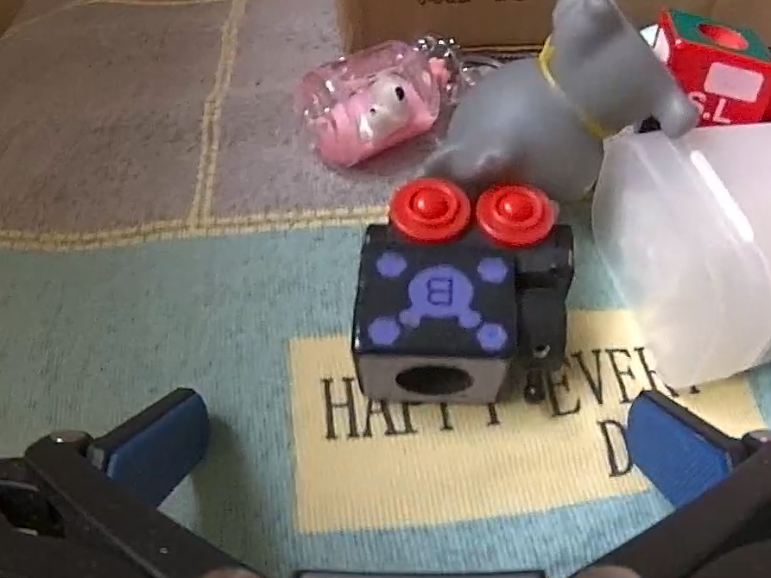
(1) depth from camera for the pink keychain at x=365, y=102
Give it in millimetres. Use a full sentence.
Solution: Measured from the camera, the pink keychain at x=365, y=102 is 197 mm away.
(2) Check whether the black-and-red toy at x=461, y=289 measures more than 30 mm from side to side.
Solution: Yes.
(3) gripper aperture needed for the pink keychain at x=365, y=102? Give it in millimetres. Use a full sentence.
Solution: The real-world width of the pink keychain at x=365, y=102 is close to 32 mm.
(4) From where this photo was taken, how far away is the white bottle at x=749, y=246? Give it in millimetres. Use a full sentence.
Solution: Relative to the camera, the white bottle at x=749, y=246 sits at a depth of 133 mm.
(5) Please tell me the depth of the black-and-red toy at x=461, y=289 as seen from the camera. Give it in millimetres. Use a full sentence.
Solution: Looking through the camera, the black-and-red toy at x=461, y=289 is about 144 mm away.
